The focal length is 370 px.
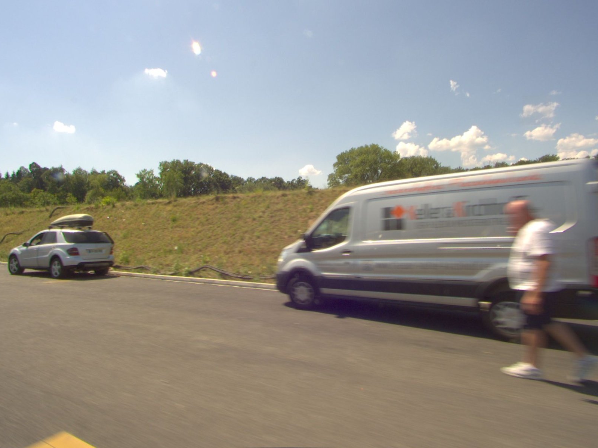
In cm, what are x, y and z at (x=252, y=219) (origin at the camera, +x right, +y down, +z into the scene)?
(-205, -19, 1619)

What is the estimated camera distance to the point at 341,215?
25.0ft

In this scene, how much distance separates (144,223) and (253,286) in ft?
37.3

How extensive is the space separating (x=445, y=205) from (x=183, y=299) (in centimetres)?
600

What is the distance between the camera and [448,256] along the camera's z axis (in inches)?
230

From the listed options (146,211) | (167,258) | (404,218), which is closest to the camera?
(404,218)

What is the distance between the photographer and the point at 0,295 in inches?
348

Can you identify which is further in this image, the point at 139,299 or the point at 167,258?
the point at 167,258

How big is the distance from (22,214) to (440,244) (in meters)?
34.3

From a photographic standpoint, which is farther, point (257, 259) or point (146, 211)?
point (146, 211)

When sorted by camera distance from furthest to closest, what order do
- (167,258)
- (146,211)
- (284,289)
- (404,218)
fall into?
(146,211)
(167,258)
(284,289)
(404,218)

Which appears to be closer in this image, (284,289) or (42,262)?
(284,289)

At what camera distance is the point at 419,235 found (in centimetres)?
611

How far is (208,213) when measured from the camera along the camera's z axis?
18157 mm

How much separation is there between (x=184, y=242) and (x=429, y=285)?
41.2 ft

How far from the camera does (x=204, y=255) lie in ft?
47.3

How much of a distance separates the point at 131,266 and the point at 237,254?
4581 millimetres

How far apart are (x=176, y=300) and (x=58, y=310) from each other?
2336 millimetres

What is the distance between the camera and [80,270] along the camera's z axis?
510 inches

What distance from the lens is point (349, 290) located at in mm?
6837

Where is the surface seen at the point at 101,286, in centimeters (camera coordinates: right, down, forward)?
(-587, 179, 1064)

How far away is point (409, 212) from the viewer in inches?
246

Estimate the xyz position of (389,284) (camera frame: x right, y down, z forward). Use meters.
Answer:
(1.55, 1.00, 6.35)
